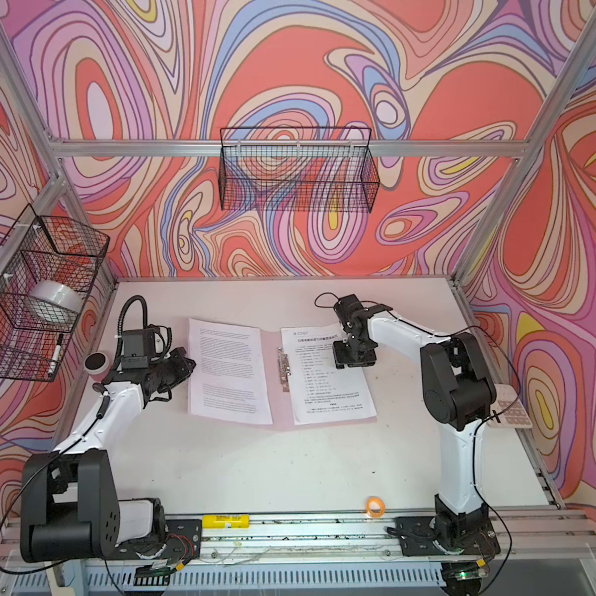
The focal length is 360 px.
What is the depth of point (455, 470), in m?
0.617
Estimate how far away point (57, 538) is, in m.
0.412
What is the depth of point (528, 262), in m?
0.933
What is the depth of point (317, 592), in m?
0.691
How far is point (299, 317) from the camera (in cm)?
112.4
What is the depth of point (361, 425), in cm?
90.5
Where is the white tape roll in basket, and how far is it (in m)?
(57, 302), 0.735 m
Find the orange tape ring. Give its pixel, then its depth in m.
(372, 500), 0.790 m
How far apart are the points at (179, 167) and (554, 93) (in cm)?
91.7
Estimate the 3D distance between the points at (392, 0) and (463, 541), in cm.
107.1
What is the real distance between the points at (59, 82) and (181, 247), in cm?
50.6
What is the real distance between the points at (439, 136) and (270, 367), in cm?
75.0
